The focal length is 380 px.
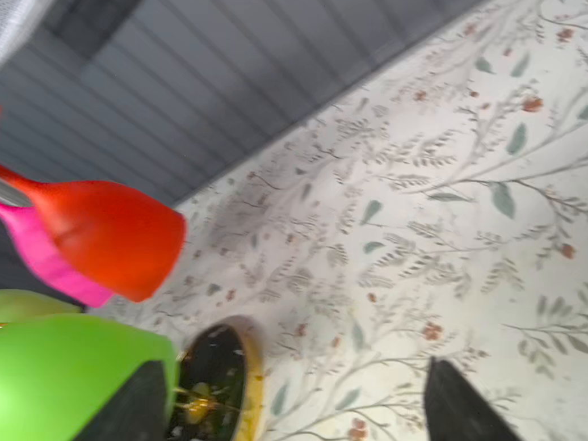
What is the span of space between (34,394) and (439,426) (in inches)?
8.21

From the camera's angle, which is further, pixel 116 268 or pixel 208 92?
pixel 208 92

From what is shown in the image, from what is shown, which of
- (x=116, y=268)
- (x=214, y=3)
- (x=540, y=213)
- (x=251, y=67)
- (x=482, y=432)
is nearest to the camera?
(x=482, y=432)

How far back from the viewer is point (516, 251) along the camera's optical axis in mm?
284

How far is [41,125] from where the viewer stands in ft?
2.289

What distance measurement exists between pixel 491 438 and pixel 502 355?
218 millimetres

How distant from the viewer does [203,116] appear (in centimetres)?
64.9

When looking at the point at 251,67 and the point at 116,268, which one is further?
the point at 251,67

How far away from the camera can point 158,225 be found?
1.114 feet

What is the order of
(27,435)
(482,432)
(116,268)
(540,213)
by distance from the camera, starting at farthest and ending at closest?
(116,268)
(540,213)
(27,435)
(482,432)

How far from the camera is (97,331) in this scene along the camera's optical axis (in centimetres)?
24.2

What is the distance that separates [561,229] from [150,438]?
0.937 ft

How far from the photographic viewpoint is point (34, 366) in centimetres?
21.5

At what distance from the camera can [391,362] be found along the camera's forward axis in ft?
1.040

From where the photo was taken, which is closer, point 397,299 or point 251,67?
point 397,299

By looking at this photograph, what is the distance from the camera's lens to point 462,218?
1.063 ft

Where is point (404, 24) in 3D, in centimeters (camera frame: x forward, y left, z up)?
(48.6, -15.0, 25.0)

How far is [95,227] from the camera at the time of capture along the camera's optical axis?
1.029ft

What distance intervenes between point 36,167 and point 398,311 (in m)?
0.800

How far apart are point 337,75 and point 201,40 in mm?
207

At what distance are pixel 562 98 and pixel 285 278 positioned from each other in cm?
31.5

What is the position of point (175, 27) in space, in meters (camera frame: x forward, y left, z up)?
(0.519, 0.170, 0.261)

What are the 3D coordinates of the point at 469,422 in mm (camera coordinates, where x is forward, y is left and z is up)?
(81, -35, -37)
